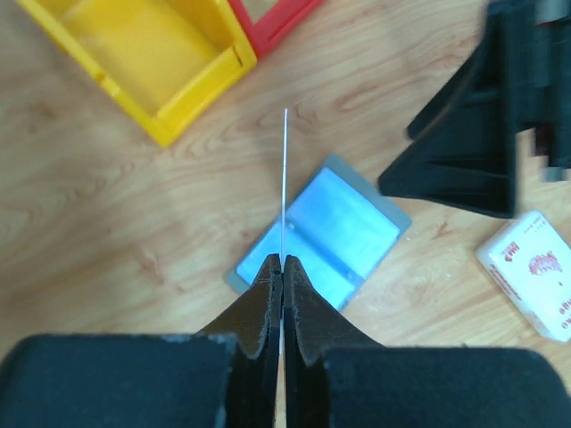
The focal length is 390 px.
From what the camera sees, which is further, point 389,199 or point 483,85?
point 389,199

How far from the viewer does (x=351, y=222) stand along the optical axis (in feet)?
1.191

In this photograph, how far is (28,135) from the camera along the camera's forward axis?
0.357 meters

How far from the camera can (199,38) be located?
14.94 inches

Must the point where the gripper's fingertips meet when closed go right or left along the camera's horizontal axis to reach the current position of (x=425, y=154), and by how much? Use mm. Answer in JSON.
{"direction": "right", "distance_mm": 77}

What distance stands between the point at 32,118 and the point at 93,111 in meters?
0.055

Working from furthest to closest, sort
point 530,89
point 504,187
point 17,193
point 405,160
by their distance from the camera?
point 17,193 → point 405,160 → point 504,187 → point 530,89

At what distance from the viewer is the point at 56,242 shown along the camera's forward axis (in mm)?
348

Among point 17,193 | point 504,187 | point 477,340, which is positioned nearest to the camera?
point 504,187

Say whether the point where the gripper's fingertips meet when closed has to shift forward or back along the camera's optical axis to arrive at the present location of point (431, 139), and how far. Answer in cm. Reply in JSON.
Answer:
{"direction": "forward", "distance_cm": 5.2}

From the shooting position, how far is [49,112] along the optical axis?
361 mm

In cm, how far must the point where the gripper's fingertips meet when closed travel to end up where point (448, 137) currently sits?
11.3

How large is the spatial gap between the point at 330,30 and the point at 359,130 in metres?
0.110

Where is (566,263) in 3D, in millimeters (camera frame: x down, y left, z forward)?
(47, -269, 363)

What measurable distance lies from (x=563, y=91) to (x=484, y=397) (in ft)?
0.598

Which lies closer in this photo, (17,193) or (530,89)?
(530,89)

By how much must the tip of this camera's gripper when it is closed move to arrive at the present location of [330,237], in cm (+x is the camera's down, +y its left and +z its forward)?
(0.3, -4.3, 21.1)

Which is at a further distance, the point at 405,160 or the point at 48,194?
the point at 48,194

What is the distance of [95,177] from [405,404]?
0.381 m

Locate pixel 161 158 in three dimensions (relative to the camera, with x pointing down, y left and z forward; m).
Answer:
(-0.053, 0.118, 0.366)

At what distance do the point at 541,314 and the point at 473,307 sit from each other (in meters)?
0.058

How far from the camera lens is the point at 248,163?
1.226 ft

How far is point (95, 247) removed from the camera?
351mm

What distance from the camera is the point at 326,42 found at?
0.396m

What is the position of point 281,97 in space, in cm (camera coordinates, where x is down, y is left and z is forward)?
(-11.6, 0.4, 38.5)

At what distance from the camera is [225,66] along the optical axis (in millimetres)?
340

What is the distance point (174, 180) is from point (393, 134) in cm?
22.1
